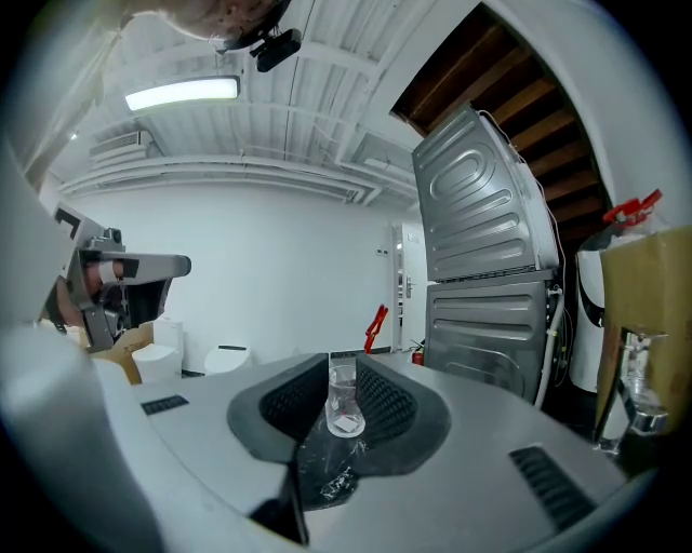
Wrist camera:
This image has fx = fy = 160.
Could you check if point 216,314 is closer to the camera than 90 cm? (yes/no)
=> No.
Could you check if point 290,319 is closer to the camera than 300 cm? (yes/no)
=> Yes.
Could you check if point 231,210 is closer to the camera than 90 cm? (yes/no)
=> No.
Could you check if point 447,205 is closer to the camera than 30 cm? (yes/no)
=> No.
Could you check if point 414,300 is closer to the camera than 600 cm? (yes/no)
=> Yes.
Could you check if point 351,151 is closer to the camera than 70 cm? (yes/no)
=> No.
